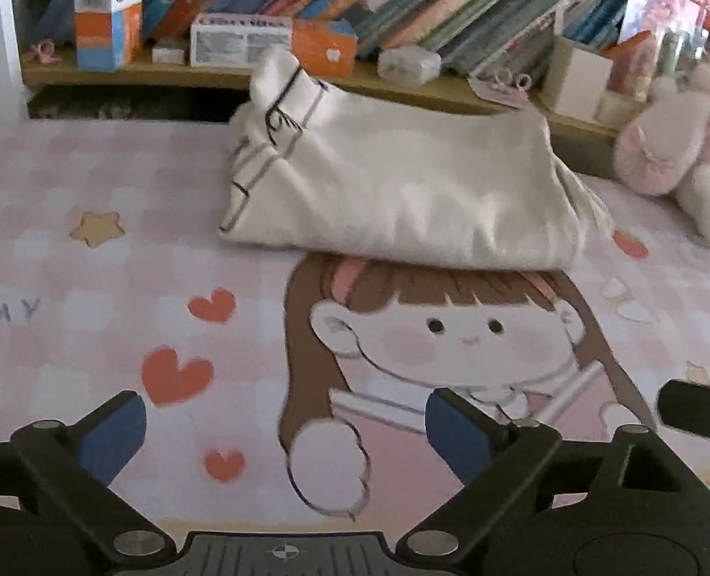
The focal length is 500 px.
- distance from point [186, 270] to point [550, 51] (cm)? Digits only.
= 43.6
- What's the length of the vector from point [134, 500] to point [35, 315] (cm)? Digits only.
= 12.1
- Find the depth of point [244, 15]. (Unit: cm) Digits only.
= 40.8
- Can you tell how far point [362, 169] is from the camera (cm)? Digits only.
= 28.0
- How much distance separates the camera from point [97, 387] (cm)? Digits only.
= 20.4
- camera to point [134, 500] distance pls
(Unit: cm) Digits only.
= 17.1
